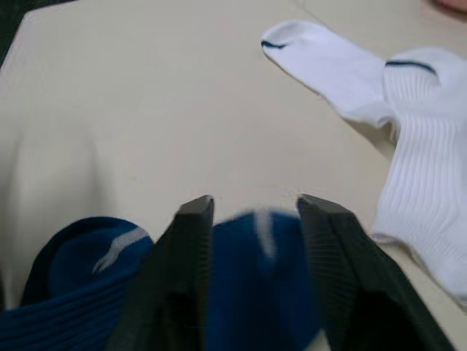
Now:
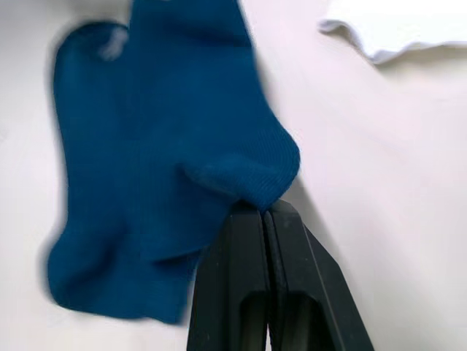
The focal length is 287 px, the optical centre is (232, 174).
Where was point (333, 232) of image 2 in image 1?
out of view
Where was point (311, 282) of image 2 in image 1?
on the gripper
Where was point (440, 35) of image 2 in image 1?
out of view
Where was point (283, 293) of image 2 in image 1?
on the gripper
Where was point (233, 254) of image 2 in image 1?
on the gripper
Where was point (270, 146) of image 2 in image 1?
out of view
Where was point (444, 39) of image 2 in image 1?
out of view
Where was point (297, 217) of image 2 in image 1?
on the gripper
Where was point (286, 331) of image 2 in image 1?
on the gripper
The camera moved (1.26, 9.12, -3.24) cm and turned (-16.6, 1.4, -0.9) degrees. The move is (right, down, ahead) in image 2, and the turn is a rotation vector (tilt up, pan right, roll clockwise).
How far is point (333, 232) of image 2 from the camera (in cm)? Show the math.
In image 1: out of view, so can't triangulate
Estimated depth ~ 14.1 cm
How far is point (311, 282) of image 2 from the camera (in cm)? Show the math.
In image 1: it moves with the camera, so can't triangulate
Estimated depth ~ 5.9 cm
